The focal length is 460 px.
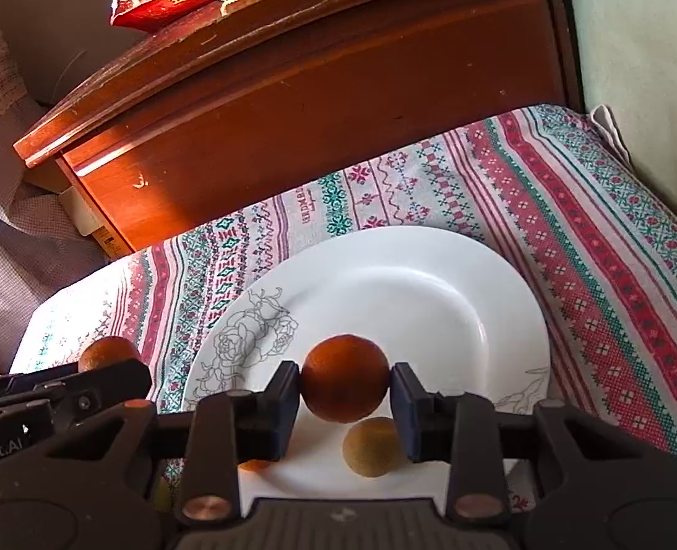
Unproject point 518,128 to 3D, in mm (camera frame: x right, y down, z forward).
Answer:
(140, -113, 327)

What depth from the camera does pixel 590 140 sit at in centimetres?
29.4

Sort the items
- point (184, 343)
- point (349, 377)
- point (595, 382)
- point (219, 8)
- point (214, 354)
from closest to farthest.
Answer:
point (349, 377) → point (595, 382) → point (214, 354) → point (184, 343) → point (219, 8)

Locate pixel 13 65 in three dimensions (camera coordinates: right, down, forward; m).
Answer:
(-0.522, -0.331, 0.545)

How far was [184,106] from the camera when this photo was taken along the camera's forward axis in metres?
0.330

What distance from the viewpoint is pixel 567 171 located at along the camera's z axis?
0.281 metres

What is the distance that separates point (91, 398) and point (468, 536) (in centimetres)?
15.1

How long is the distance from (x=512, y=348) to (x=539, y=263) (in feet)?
0.217

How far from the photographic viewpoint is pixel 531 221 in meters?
0.268

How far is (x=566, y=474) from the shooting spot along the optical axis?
60mm

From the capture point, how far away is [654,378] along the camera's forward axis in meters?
0.170

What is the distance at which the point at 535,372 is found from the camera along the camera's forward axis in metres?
0.191

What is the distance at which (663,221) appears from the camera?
216 millimetres

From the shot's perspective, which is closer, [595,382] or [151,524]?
[151,524]

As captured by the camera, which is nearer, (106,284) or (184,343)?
(184,343)

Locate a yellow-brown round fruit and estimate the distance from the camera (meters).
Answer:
[373, 447], 0.182 meters

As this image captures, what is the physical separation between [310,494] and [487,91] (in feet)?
1.002

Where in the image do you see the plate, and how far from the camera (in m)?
[410, 294], 0.265 m

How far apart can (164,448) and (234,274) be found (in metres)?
0.260
